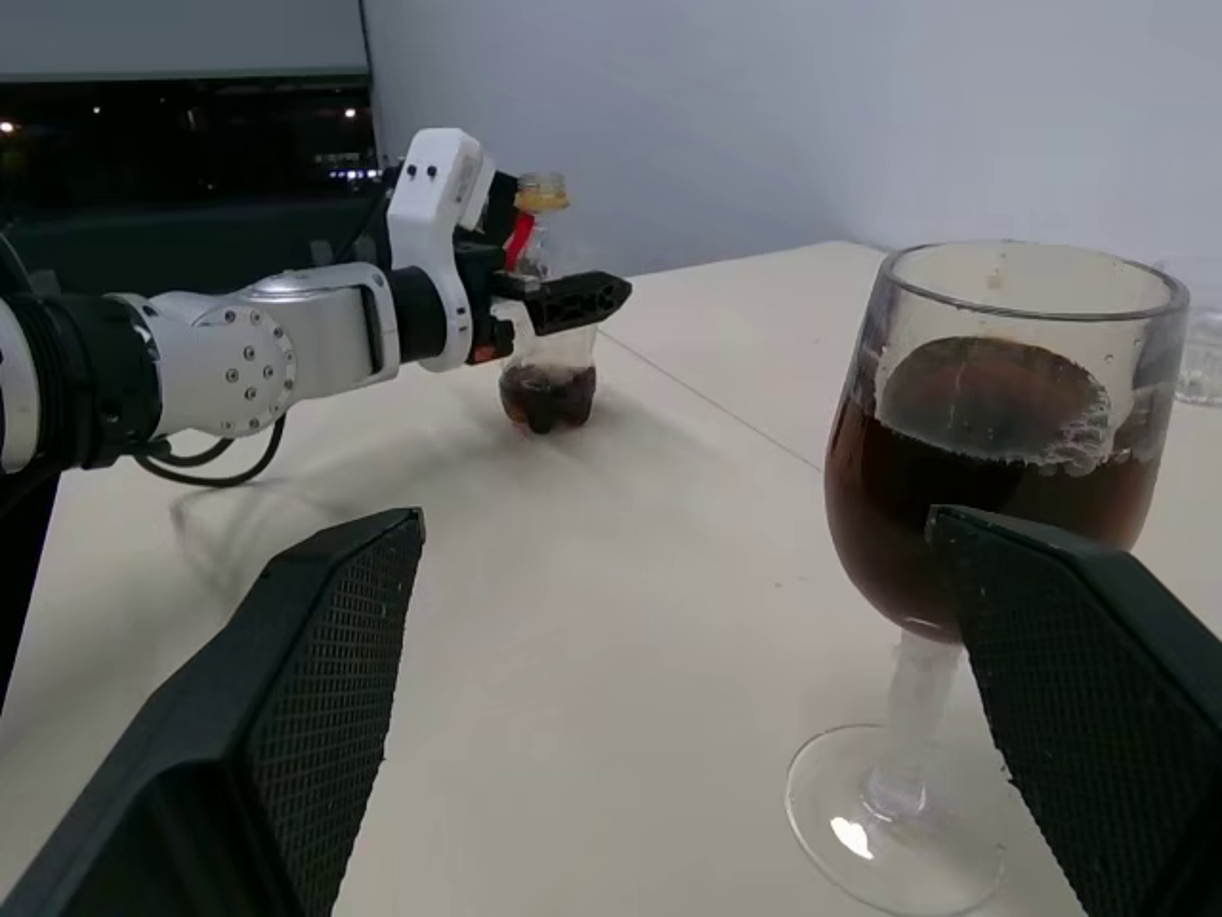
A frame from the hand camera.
Q1. I'm wondering whether the dark drink @ <545, 400> is less wide than 70 mm.
A1. yes

Q2. distance camera the dark drink @ <545, 400>
Give it in mm. Roughly is fine.
A2. 454

